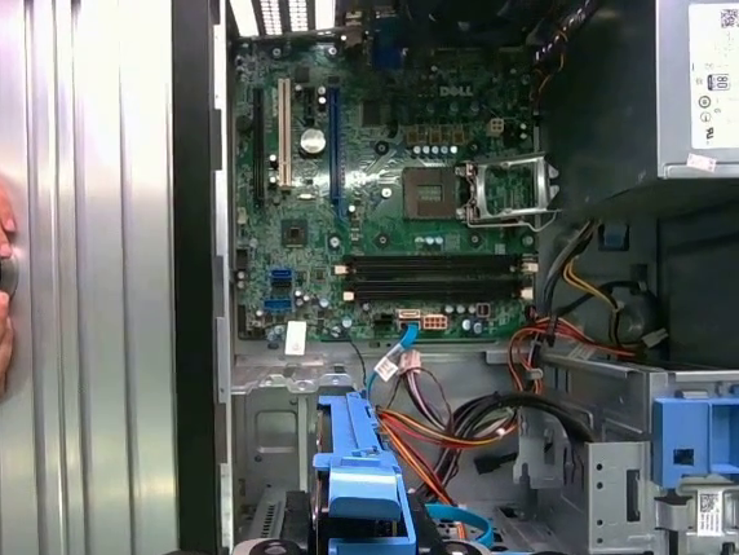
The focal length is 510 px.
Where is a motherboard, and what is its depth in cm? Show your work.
Location: (375, 175)
Opposite edges: (385, 49), (387, 337)
Size in pixels = √((387 − 385)² + (337 − 49)²) = 288 px
Physical size ≈ 22.8 cm
Depth = focal length × physical size / size in pixels = 510 × 22.8 / 288 = 40.4 cm
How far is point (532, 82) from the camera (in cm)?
41.4
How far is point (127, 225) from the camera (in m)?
0.434
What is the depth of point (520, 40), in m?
0.357
